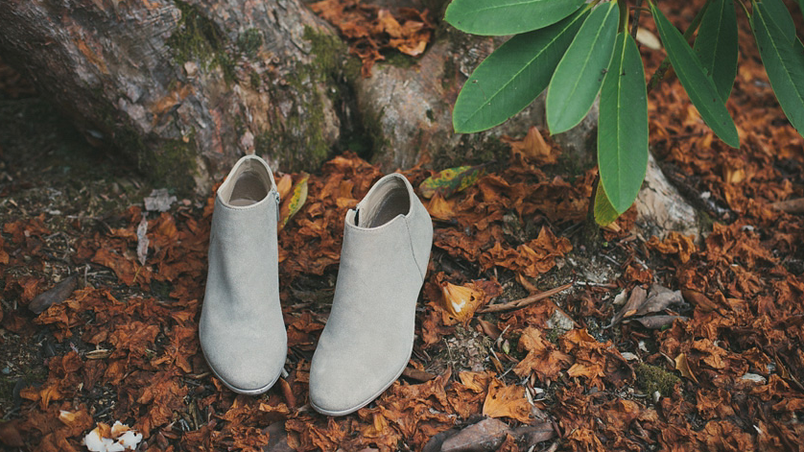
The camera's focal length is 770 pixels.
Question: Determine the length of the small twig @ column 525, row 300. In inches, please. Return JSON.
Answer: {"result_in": 3.8}

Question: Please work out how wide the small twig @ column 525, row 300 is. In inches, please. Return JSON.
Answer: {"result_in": 0.3}

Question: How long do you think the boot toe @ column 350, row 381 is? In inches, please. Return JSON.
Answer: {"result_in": 3.5}

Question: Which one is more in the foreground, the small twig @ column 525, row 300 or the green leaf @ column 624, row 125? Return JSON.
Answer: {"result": "green leaf"}

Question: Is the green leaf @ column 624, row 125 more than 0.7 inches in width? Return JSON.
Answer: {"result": true}

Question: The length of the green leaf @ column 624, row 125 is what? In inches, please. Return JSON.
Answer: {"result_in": 5.7}

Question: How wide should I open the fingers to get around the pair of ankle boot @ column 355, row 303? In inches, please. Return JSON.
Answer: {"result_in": 7.6}

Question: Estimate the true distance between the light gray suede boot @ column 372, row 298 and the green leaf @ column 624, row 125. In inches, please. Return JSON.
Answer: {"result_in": 10.5}

